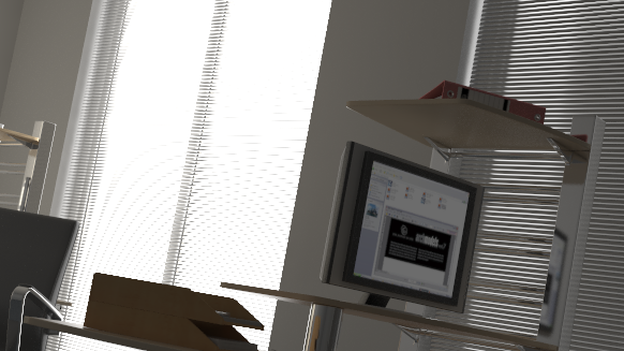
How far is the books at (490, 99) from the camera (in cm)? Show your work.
Endpoints: (430, 89), (545, 113)
Real size ≈ 34.1 cm
Size in the image = √((545 − 430)² + (113 − 89)²) = 117 px
Focal length ≈ 950 px
Depth = focal length × real size / size in the image = 950 × 34.1 / 117 = 276.9 cm
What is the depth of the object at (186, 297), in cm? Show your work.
Endpoints: (89, 292), (261, 322)
Real size ≈ 37.1 cm
Size in the image = √((261 − 89)² + (322 − 292)²) = 175 px
Depth = focal length × real size / size in the image = 950 × 37.1 / 175 = 201.4 cm
